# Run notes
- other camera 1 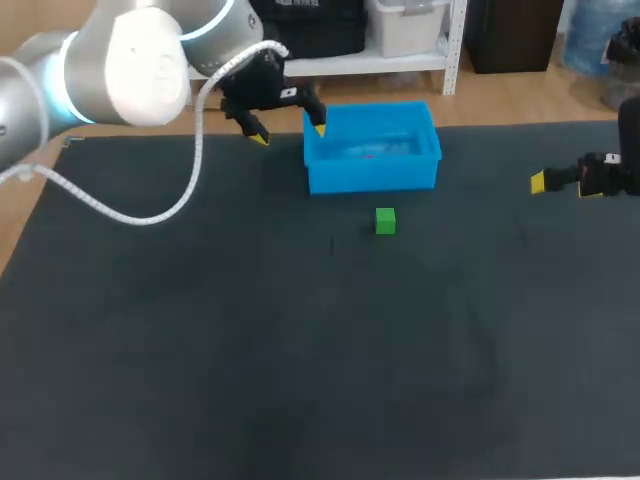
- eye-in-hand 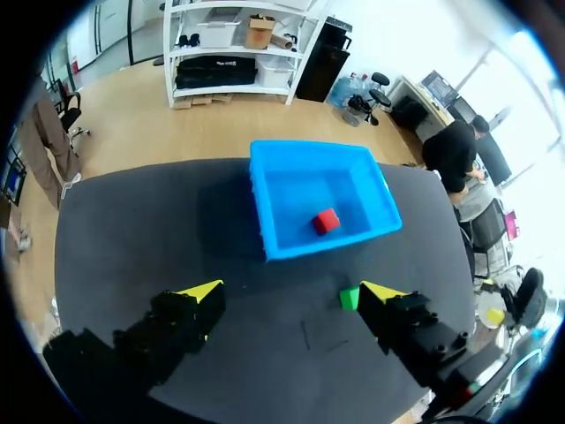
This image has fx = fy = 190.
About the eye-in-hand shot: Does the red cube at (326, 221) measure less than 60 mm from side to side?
yes
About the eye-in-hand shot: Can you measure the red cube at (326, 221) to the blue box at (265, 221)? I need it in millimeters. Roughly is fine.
106 mm
